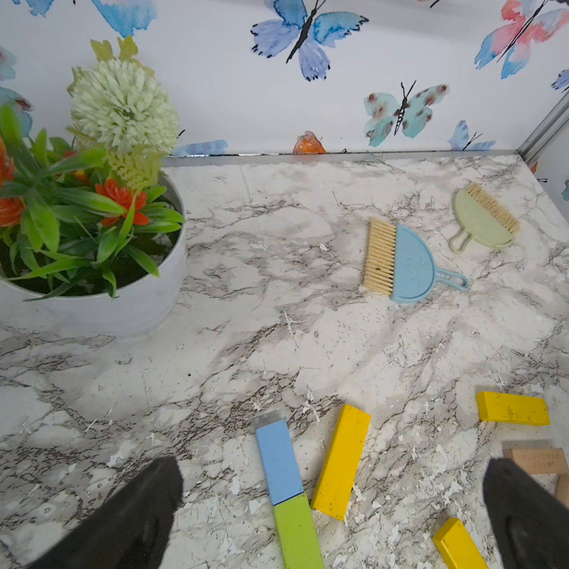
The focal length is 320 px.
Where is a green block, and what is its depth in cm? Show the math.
Pixel: (298, 536)
Endpoints: (279, 539), (315, 530)
Size in the image = sqrt((315 - 279)^2 + (539 - 530)^2) = 37 px
True size ≈ 3.0 cm
Distance = focal length * true size / size in the image = 320 * 3.0 / 37 = 25.9 cm
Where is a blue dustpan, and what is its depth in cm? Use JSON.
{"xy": [418, 273], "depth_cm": 44.5}
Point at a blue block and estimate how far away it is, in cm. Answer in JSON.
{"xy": [279, 461], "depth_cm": 28.7}
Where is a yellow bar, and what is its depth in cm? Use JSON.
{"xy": [345, 451], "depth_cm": 30.5}
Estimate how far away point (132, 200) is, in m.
0.19
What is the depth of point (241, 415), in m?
0.31
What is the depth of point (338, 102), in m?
0.47
